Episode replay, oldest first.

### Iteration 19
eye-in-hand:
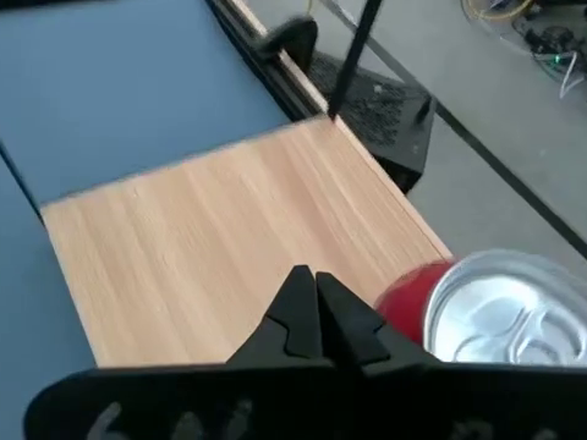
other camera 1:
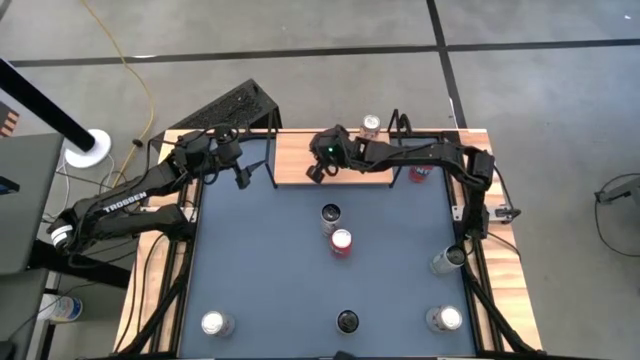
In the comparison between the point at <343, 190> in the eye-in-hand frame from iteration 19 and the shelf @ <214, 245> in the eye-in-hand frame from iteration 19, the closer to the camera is the shelf @ <214, 245> in the eye-in-hand frame from iteration 19.

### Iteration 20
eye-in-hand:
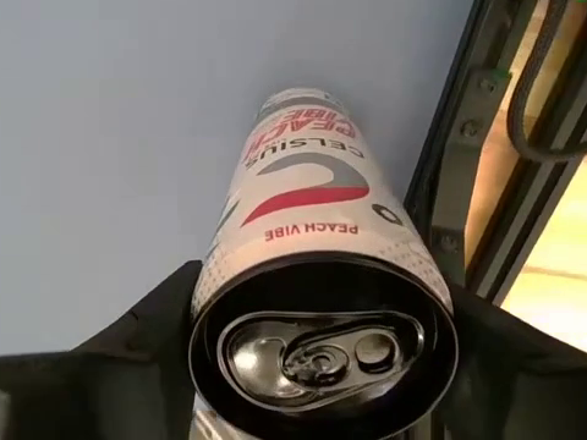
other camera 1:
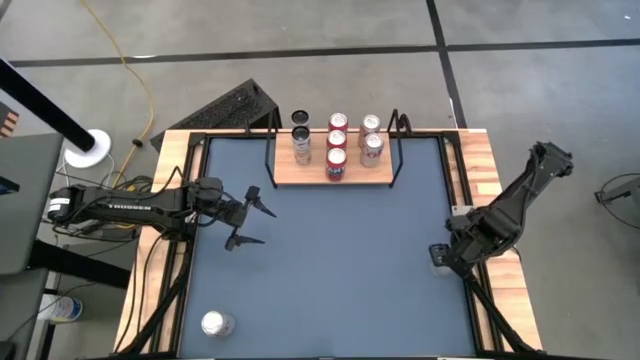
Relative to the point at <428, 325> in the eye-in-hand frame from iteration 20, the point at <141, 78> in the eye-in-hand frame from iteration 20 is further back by 4.4 inches.

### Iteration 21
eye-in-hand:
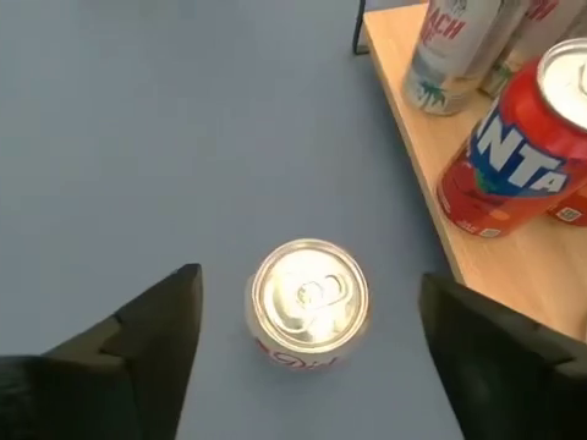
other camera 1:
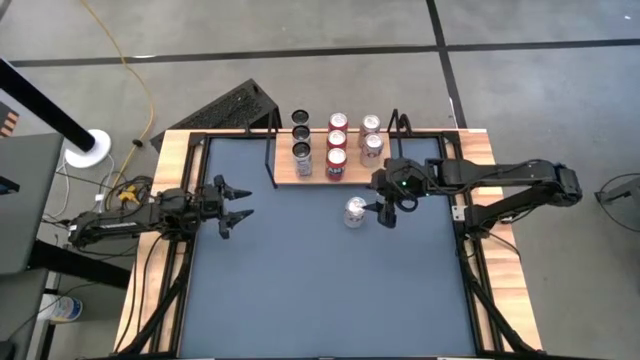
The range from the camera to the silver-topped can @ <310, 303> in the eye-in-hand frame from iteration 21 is 7.4 inches.
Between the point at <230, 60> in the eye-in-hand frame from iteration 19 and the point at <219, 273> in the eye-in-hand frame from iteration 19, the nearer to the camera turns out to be the point at <219, 273> in the eye-in-hand frame from iteration 19.
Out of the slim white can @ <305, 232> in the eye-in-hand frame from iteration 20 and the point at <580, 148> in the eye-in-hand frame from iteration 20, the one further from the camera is the point at <580, 148> in the eye-in-hand frame from iteration 20.
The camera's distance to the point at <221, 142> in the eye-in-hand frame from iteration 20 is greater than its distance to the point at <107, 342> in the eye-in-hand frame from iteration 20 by 5.5 inches.
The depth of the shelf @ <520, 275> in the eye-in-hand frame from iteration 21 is 10.6 inches.
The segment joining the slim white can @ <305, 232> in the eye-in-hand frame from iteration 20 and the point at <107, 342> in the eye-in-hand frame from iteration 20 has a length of 1.5 inches.
